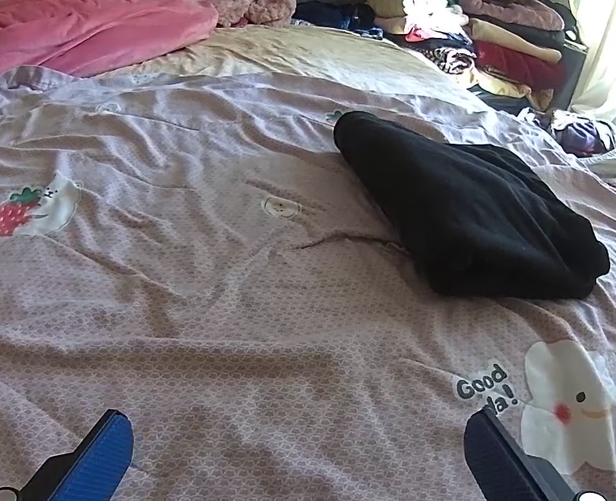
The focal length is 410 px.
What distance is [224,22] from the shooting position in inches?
53.18

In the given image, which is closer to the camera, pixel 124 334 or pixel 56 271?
pixel 124 334

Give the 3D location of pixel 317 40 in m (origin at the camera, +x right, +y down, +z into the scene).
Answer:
(0.035, -0.718, 1.265)

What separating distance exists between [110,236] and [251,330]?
136mm

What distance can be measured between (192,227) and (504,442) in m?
0.264

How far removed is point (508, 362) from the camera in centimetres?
23.2

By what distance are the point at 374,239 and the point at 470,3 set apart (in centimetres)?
177.1

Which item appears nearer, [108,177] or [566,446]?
[566,446]

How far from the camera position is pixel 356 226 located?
33.3cm

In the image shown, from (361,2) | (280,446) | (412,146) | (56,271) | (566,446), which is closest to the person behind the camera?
(280,446)

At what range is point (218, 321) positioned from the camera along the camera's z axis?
226mm

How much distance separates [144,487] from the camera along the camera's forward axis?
145 mm

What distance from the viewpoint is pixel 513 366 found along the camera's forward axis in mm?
231

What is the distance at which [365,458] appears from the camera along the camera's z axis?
173 mm

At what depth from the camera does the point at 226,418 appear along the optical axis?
177mm

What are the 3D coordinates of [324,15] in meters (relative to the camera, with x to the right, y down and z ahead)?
(0.082, -1.089, 1.669)

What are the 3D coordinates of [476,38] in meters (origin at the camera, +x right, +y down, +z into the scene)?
(0.728, -0.948, 1.516)

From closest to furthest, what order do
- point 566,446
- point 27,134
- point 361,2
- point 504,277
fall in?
point 566,446 → point 504,277 → point 27,134 → point 361,2

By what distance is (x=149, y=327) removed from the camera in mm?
214

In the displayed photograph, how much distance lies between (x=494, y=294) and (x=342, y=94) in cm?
44.4

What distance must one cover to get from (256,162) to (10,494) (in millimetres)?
368

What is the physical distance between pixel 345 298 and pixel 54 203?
0.250 meters

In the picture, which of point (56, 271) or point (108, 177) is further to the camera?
point (108, 177)
